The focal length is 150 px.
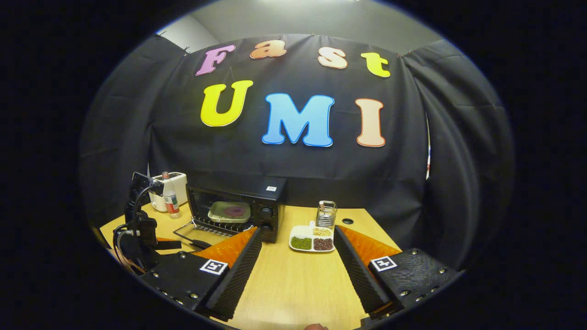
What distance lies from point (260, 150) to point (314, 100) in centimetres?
39.5

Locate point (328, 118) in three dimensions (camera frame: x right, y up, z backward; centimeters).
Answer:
(16.4, 27.4, -67.0)

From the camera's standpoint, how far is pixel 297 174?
0.722 metres

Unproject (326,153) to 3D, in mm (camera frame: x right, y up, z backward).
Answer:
(153, 82, -697)

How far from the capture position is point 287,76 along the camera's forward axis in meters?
0.658

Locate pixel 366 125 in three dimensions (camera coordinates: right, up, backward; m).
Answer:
(0.365, 0.246, -0.659)

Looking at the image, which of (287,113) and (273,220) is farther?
(287,113)

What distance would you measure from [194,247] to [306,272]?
33.5 cm

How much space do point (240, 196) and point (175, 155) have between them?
2.313 ft

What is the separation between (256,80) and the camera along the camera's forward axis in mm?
670

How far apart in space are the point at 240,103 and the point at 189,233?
74.1 cm

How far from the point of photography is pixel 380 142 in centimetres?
66.1

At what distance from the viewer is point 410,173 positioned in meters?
0.644

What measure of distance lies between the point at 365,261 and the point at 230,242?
10.8 cm

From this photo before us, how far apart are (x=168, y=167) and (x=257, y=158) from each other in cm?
64.7

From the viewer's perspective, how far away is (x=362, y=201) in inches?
28.10

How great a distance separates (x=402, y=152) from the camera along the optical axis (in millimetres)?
648

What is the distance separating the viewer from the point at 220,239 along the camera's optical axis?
38.5 cm

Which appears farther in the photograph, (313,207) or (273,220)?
(313,207)

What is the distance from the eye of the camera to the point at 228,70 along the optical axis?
2.149 feet
